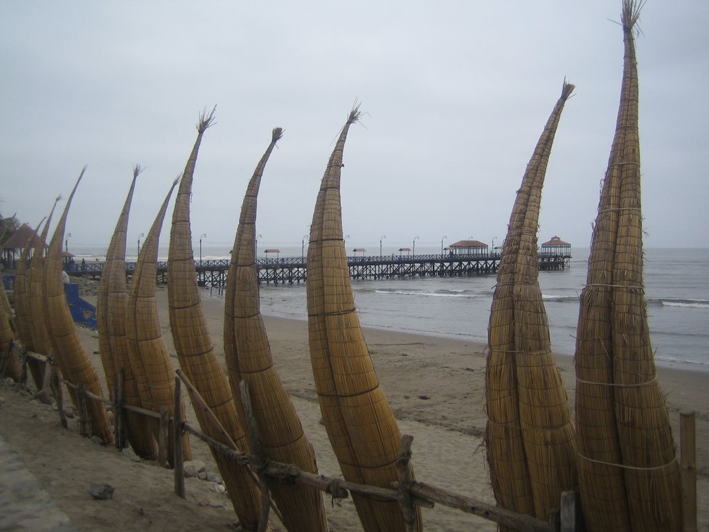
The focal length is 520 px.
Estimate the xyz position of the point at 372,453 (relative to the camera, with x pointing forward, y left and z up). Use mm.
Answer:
(3566, -125, -1274)

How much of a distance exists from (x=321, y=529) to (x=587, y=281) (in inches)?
113

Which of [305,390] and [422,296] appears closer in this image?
[305,390]

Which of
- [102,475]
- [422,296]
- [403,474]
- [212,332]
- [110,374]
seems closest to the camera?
[403,474]

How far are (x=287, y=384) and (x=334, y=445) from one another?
8.30m

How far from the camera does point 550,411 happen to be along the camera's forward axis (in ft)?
9.89

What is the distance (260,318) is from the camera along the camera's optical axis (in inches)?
166

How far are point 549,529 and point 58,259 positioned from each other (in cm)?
687

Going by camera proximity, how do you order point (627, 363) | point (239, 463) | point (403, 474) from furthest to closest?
1. point (239, 463)
2. point (403, 474)
3. point (627, 363)

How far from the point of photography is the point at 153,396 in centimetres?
566

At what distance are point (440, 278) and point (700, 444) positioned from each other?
4615cm

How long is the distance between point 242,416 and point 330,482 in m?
0.96

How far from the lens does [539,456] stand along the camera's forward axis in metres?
3.02

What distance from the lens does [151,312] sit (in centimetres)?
564

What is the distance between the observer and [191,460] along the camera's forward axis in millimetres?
6488

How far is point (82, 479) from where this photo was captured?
5027mm

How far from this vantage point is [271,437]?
4.06m

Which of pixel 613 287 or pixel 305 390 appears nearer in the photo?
pixel 613 287

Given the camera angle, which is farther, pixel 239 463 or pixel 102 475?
pixel 102 475

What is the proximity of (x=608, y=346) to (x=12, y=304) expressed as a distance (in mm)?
19712

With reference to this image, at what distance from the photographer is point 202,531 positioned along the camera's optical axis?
4.46 m

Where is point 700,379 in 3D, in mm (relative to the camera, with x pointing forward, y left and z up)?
(13281, -8759, -2867)

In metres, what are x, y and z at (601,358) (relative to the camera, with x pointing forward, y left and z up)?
(2.83, -1.33, -0.50)
